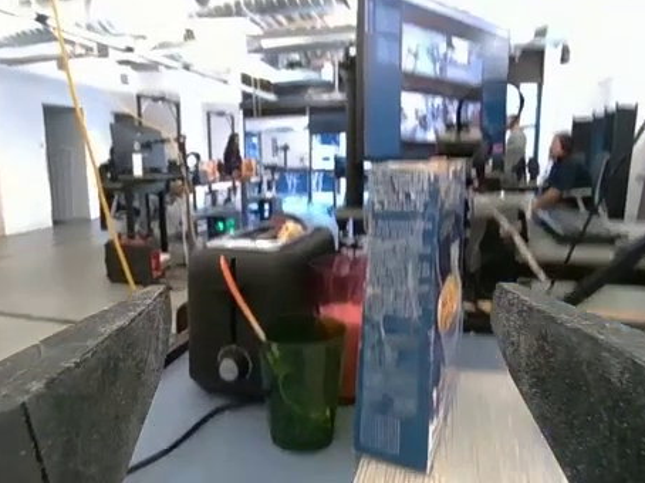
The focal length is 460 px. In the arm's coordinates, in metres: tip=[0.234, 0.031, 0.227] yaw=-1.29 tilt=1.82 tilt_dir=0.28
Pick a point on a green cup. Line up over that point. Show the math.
Green cup: at (303, 384)
Where the gripper would land: below the picture
Offset right in the picture ≈ -0.006 m
Offset up in the picture ≈ 0.292 m
Picture right, in the arm's axes = (cos(yaw), sin(yaw)) = (cos(-1.29), sin(-1.29)) = (0.277, -0.961)
Picture up, in the arm's axes = (-sin(yaw), cos(yaw)) = (0.961, 0.277)
Move = offset right × picture right + offset up × picture up = -0.006 × (0.277, -0.961) + 0.292 × (0.961, 0.277) = (0.279, 0.087) m
New position = tip + move = (0.234, 0.031) + (0.279, 0.087) = (0.513, 0.118) m
Distance to move = √(0.279² + 0.087²) = 0.292 m
Lined up already (within 0.02 m)? 0.292 ≥ 0.02, so no
